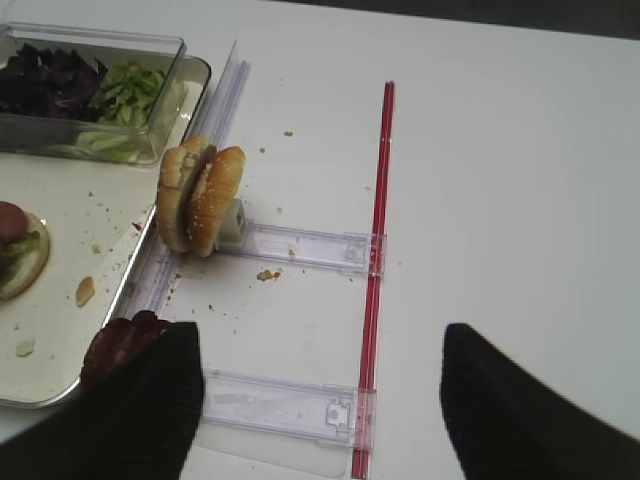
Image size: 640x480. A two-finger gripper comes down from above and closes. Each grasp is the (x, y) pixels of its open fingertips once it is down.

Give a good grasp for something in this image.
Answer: [[156, 178], [254, 203]]

